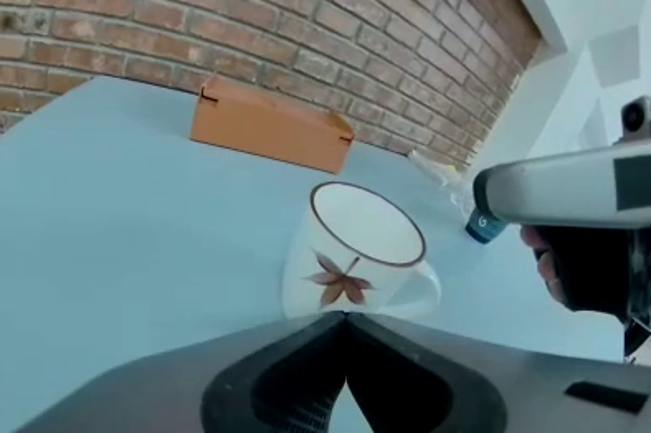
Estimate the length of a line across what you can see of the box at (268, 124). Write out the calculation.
True size ≈ 23.4 cm
Endpoints: (197, 106), (351, 145)
Size in pixels = sqrt((351 - 197)^2 + (145 - 106)^2) = 159 px
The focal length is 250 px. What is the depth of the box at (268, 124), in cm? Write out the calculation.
Depth = focal length * true size / size in pixels = 250 * 23.4 / 159 = 36.8 cm
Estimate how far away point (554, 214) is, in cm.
7.2
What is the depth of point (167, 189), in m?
0.22
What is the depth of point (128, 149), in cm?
23.8
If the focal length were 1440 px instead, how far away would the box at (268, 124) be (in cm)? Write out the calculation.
Depth = focal length * true size / size in pixels = 1440 * 23.4 / 159 = 211.9 cm
